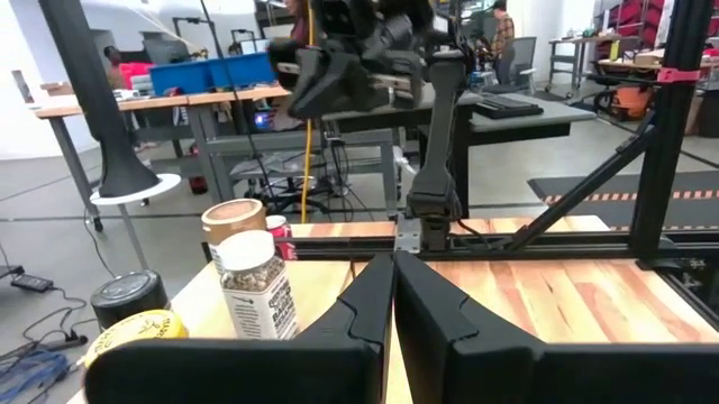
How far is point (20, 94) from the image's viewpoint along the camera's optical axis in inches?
173.69

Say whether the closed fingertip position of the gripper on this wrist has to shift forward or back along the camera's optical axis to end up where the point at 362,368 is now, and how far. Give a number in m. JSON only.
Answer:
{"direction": "back", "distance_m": 0.073}

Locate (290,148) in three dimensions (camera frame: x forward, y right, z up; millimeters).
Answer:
(2364, -467, 372)

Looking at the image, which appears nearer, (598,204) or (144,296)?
(144,296)

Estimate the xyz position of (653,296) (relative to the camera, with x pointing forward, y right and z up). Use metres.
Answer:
(0.555, 0.448, -0.140)

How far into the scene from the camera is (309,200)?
302.1 centimetres

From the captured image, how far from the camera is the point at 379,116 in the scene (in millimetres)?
1041

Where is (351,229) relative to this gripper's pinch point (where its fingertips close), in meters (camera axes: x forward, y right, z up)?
(0.767, -0.037, -0.037)

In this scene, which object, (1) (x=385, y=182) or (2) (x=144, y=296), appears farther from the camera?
(1) (x=385, y=182)

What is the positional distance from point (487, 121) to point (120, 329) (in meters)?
1.266

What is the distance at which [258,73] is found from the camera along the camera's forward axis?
7.802 feet

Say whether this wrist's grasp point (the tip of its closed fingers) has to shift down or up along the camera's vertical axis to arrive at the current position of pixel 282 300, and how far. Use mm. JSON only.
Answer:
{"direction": "down", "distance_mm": 62}

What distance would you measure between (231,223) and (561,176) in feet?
10.816

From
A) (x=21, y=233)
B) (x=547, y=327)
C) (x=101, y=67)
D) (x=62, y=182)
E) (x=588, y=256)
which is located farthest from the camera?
(x=62, y=182)

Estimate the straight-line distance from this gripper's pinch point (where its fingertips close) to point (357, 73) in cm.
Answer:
29.3

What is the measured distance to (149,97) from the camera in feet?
8.342

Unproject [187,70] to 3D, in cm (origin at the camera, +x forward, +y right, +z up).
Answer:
(243.7, -118.2, 91.7)

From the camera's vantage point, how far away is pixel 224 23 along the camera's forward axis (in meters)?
3.781

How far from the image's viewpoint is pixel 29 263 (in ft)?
8.328

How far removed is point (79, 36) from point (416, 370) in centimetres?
196.6

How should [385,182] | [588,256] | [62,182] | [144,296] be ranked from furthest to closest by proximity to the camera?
[62,182] → [385,182] → [588,256] → [144,296]

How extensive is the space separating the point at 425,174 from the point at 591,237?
1.144 ft

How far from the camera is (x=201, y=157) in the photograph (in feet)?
8.244

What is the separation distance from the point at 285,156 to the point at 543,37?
14.934ft

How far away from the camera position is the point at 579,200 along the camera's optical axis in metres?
0.654

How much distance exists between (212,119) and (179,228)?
996 mm

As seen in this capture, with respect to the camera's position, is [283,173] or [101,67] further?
[283,173]
